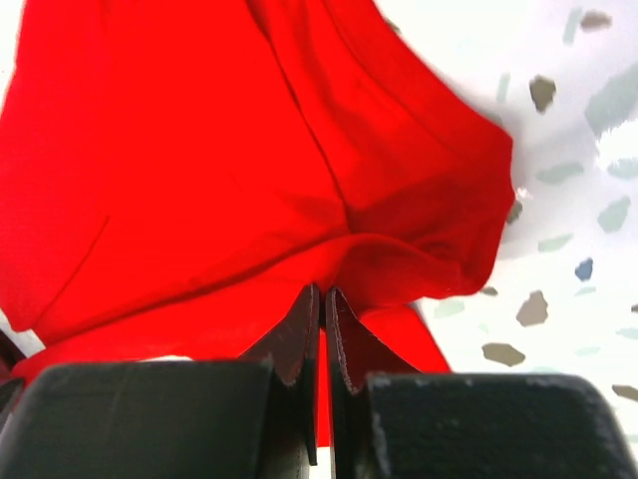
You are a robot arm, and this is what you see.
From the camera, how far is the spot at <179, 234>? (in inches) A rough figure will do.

11 inches

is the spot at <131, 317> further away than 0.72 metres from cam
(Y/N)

N

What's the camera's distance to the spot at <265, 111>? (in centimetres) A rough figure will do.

20 centimetres

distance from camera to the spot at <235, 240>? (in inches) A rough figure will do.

10 inches

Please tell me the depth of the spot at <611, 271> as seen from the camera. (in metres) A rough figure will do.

0.16 metres

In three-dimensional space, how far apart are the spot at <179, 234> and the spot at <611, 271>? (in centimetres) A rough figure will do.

25 centimetres

